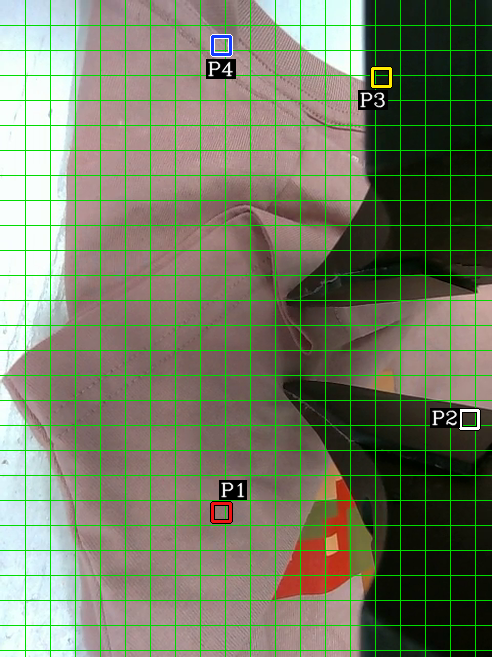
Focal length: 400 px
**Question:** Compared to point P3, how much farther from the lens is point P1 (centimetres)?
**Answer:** 9.3

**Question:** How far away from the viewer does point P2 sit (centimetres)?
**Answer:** 9.0

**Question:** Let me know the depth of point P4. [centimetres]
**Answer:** 13.5

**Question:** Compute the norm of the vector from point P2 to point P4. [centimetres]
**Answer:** 13.8

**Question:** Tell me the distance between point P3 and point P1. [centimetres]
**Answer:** 12.5

